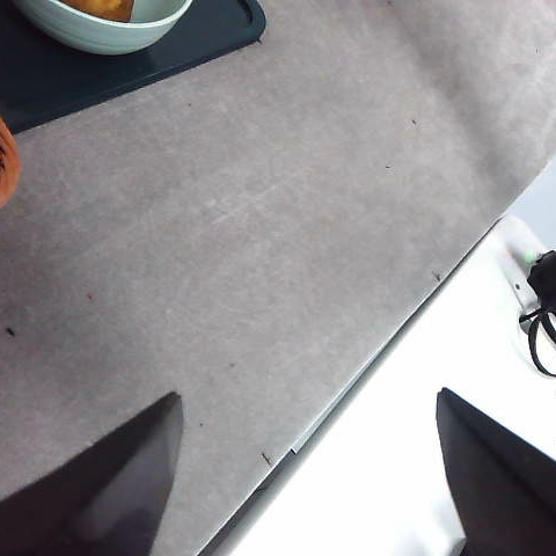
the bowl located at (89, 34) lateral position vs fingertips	12.8 centimeters left
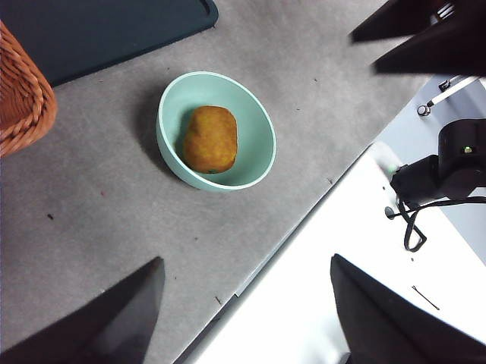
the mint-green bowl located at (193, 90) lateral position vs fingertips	5.7 centimeters left
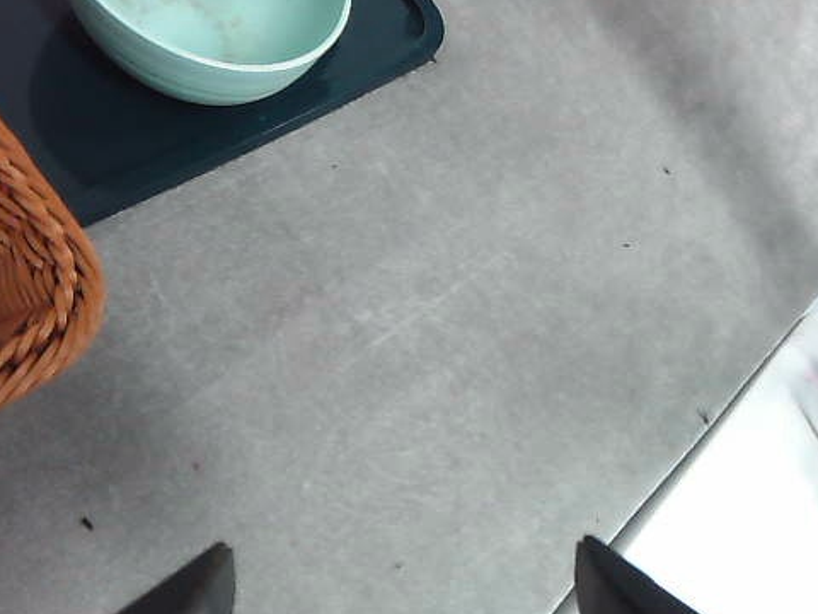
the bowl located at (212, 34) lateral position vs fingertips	9.3 centimeters left
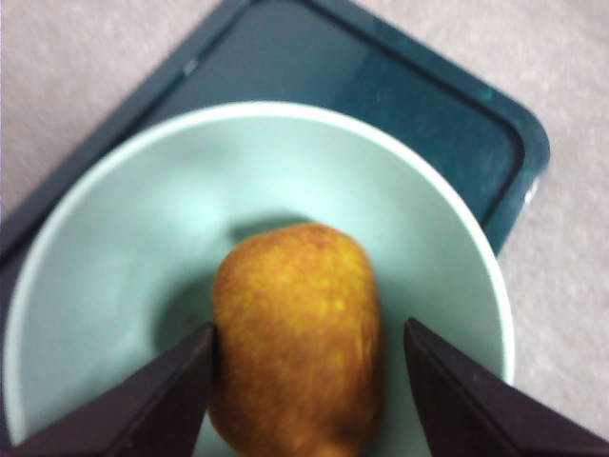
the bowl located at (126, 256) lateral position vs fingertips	6.1 centimeters left
